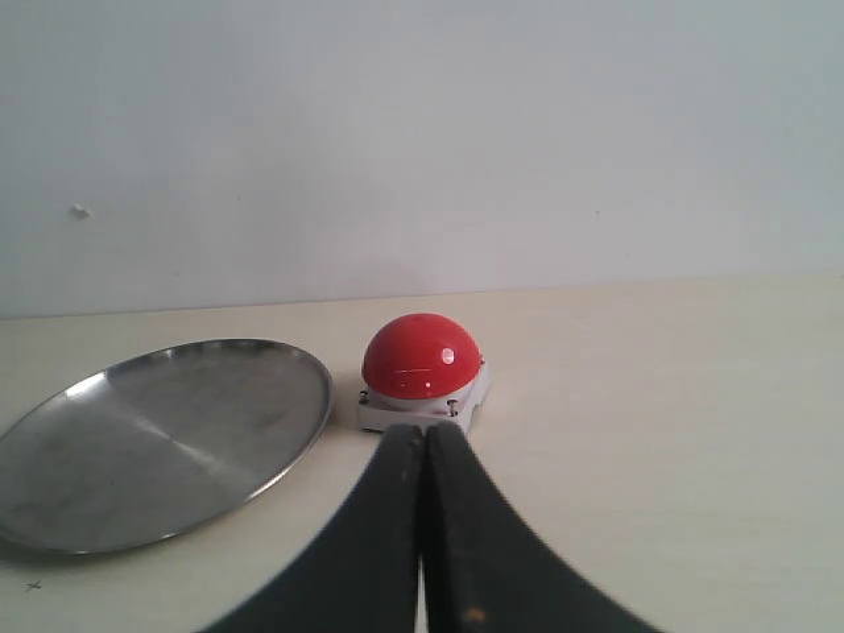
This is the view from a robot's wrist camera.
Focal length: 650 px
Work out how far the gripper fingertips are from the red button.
34.6 cm
